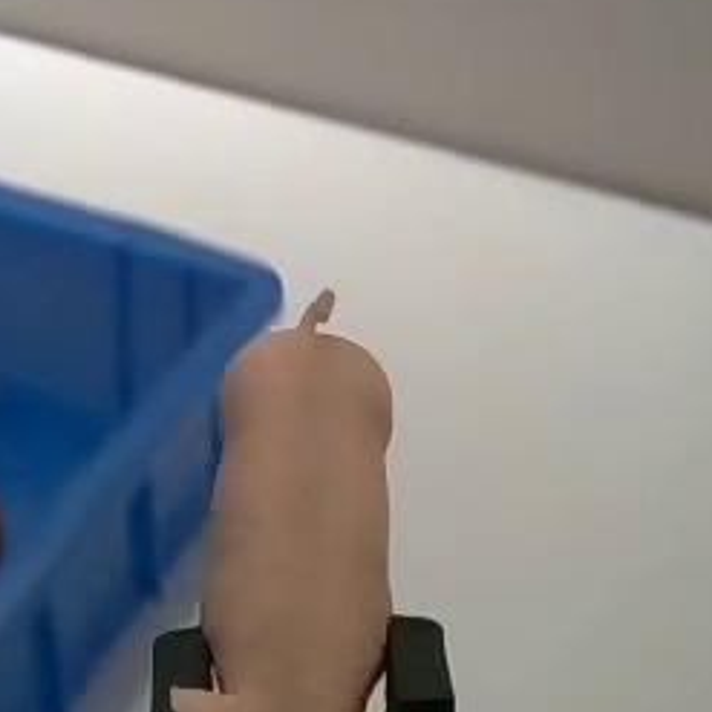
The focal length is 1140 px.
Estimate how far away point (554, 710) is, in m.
0.300
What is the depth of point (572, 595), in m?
0.332
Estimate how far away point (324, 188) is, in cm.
50.8
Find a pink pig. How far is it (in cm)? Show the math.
Position in the image: (292, 589)
Endpoints: (203, 597), (387, 593)
Size in the image = sqrt((387 - 203)**2 + (597 - 593)**2) = 184 px
Physical size ~ 2.7 cm
Distance = focal length * physical size / size in the image = 1140 * 2.7 / 184 = 16.7 cm
